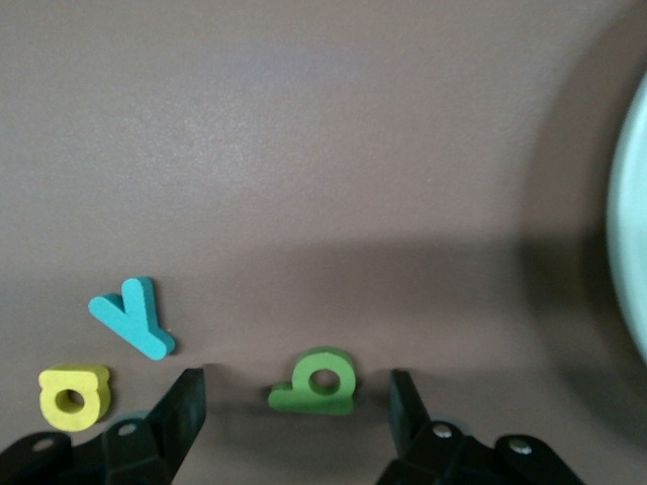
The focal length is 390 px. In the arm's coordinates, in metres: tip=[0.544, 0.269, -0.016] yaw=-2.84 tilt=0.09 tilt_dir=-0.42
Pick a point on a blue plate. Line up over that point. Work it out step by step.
Blue plate: at (628, 189)
Spot straight below the gripper: (300, 386)
Gap right in the image ≈ 0.103 m
Gap up in the image ≈ 0.077 m
Image right, in the arm's axes = (cos(yaw), sin(yaw)) = (cos(-2.84), sin(-2.84)) = (-0.955, -0.297)
Image up, in the arm's axes = (-sin(yaw), cos(yaw)) = (0.297, -0.955)
Move = gap right · image right + gap up · image up = 0.103 · (-0.955, -0.297) + 0.077 · (0.297, -0.955) = (-0.075, -0.104) m
Goal = tip + move = (0.544, 0.269) + (-0.075, -0.104) = (0.469, 0.165) m
Distance to move = √((-0.075)² + (-0.104)²) = 0.128 m
Lined up already (within 0.02 m)? 0.128 ≥ 0.02, so no
